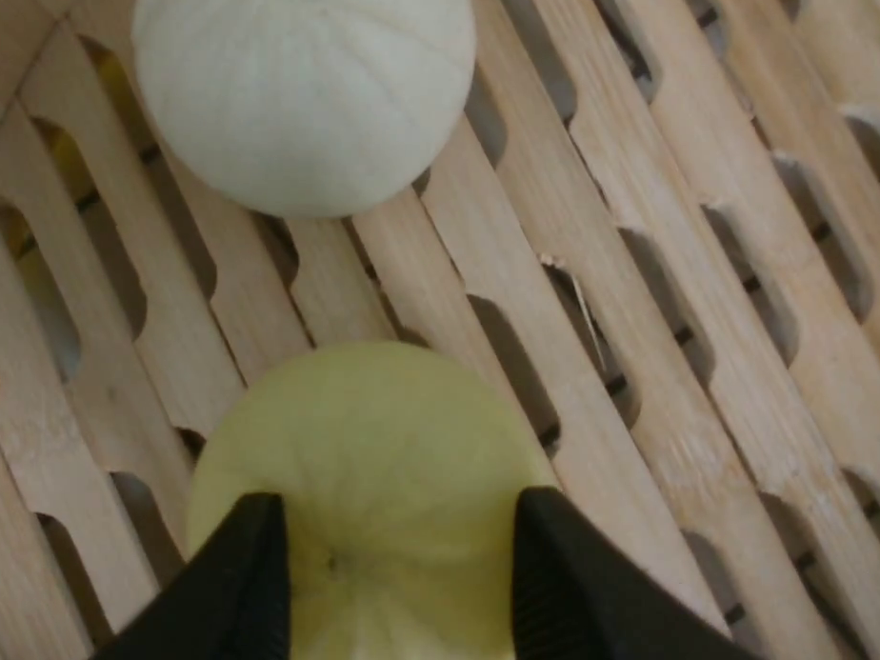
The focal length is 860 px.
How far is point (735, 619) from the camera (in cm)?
14.0
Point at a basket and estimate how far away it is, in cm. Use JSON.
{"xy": [684, 285], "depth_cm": 14.4}
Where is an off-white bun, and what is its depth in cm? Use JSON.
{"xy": [303, 68], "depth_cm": 11.8}
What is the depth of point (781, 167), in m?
0.145
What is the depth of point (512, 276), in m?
0.148
